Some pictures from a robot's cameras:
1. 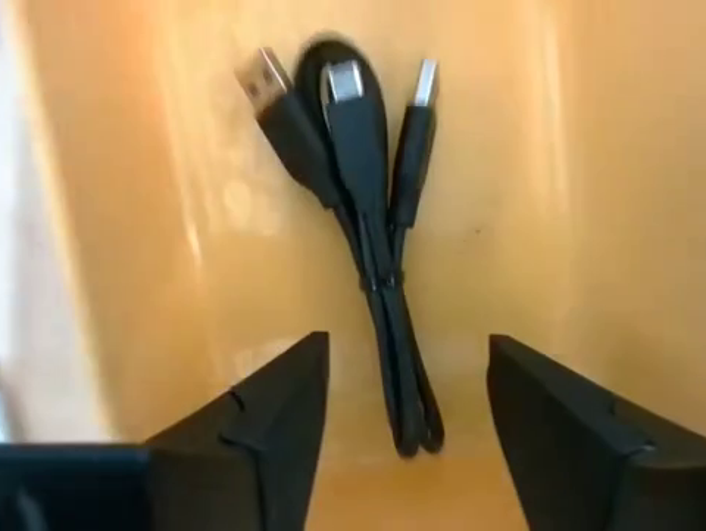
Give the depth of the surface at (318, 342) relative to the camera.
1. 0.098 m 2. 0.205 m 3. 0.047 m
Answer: 1.
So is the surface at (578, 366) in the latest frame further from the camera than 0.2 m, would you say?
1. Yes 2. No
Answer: 2.
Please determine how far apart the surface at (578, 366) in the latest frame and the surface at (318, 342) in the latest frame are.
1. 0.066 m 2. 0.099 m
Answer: 2.
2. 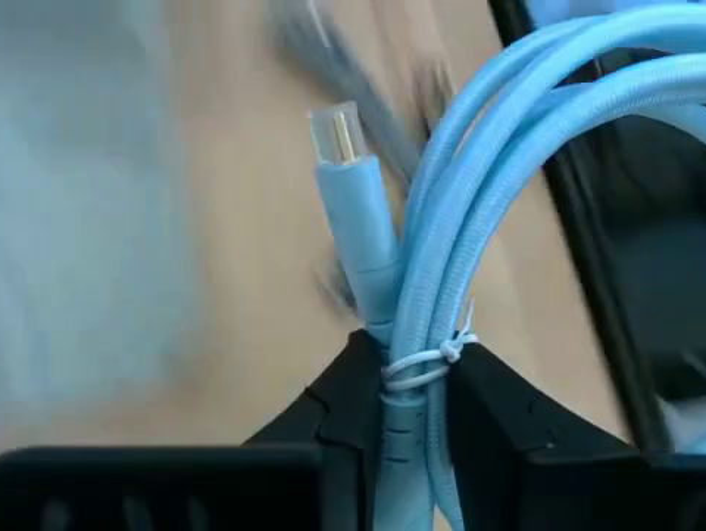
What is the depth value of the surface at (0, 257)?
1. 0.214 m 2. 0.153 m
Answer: 1.
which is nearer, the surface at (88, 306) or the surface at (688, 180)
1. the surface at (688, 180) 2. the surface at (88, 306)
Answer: 2.
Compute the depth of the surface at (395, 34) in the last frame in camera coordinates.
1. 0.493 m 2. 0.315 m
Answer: 2.
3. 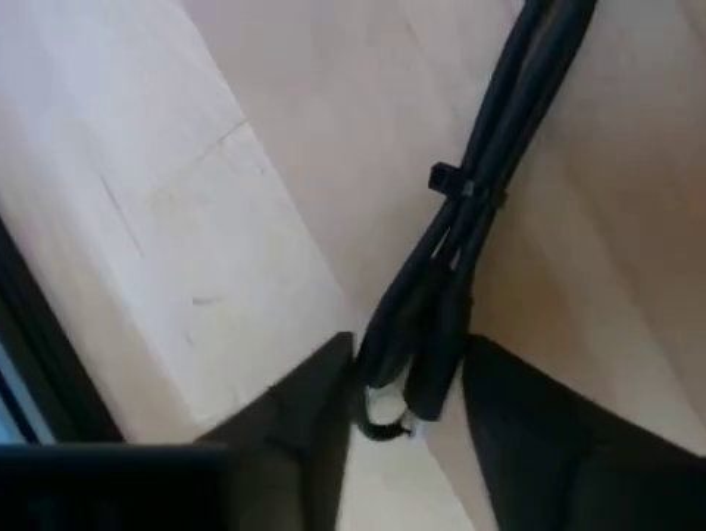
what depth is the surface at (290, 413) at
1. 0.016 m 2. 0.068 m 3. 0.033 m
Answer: 2.
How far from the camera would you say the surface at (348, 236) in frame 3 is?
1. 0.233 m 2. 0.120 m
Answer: 2.
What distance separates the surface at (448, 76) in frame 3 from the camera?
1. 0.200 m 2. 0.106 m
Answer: 2.
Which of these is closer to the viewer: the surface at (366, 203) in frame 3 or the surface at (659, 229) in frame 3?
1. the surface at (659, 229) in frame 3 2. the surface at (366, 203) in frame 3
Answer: 1.
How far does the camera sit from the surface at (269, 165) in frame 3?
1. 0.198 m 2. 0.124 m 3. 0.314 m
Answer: 2.
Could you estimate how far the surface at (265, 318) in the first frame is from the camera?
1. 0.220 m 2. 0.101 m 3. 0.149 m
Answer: 3.
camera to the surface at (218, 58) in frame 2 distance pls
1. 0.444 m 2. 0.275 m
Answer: 2.
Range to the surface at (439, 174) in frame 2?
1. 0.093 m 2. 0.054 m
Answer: 1.
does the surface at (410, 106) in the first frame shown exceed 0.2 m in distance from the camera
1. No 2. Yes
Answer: 1.
